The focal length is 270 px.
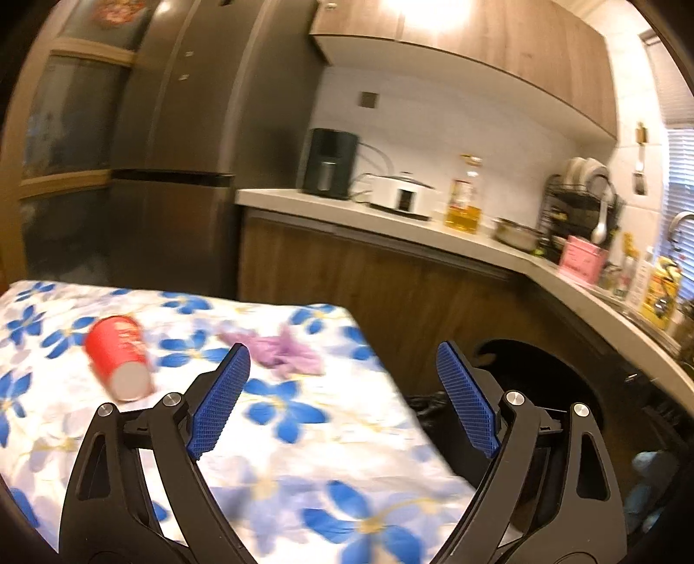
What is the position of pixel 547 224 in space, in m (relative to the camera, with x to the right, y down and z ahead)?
(1.096, -0.282, 1.098)

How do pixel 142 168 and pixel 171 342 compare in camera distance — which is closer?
pixel 171 342

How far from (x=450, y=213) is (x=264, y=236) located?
764 mm

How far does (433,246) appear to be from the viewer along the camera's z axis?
2.434 feet

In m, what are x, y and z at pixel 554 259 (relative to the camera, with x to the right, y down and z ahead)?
(1.017, -0.081, 0.983)

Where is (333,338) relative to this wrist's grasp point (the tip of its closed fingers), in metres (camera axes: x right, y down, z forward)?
(-0.017, 0.062, 0.277)

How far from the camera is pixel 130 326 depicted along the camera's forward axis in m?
0.21

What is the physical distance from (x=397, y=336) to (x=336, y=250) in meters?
0.35

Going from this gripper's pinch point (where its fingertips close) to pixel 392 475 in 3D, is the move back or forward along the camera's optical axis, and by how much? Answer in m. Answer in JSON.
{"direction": "forward", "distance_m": 0.059}

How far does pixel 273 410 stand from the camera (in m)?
0.24

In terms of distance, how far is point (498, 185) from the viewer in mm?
1138

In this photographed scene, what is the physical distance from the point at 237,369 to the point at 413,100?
4.643 ft

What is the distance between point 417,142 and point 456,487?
52.43 inches

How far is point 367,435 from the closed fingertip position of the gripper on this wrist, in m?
0.17

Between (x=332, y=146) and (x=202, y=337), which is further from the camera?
(x=332, y=146)

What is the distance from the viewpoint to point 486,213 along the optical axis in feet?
3.91

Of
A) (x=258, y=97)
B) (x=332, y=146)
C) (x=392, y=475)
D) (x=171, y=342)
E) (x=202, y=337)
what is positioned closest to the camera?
(x=392, y=475)

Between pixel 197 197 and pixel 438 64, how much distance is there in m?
1.11

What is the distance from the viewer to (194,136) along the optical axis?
0.64 m

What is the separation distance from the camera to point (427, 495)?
0.557ft

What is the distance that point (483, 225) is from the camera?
3.969ft

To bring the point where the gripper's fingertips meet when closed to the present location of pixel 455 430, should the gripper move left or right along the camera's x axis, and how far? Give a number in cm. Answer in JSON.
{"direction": "right", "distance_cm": 12.6}

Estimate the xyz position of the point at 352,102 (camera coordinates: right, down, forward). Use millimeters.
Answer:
(45, -891, 1148)

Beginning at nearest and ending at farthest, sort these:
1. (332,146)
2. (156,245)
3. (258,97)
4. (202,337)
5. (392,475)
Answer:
(392,475)
(202,337)
(258,97)
(156,245)
(332,146)

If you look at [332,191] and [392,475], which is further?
[332,191]

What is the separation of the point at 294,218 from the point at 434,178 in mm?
772

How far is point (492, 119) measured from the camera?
1033 mm
